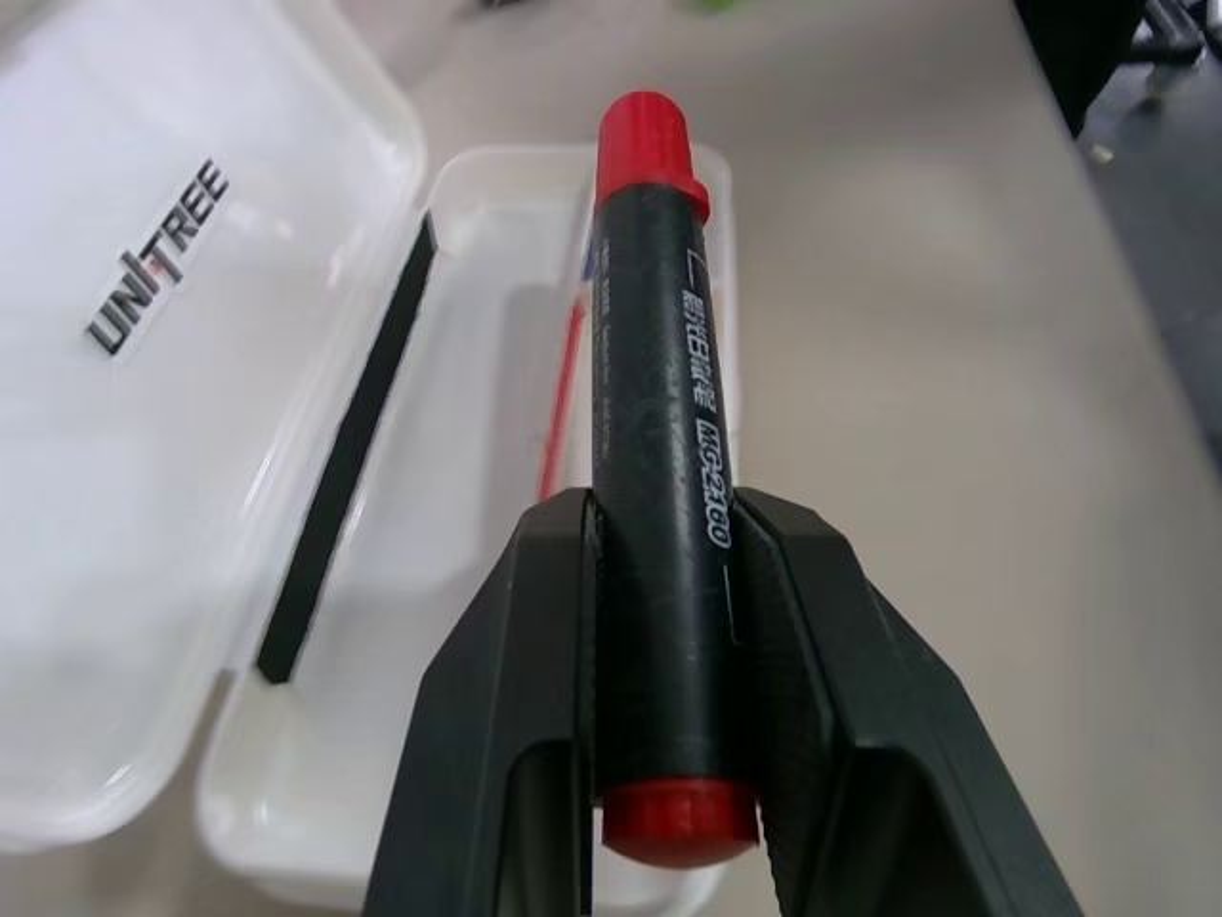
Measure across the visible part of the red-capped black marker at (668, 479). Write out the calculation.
Actual size: about 1.7 cm
Edge pixels: (595, 484), (730, 475)
Size in pixels = sqrt((730 - 595)^2 + (484 - 475)^2) = 135 px
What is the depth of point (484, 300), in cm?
22.1
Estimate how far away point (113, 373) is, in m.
0.131
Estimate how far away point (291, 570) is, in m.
0.162
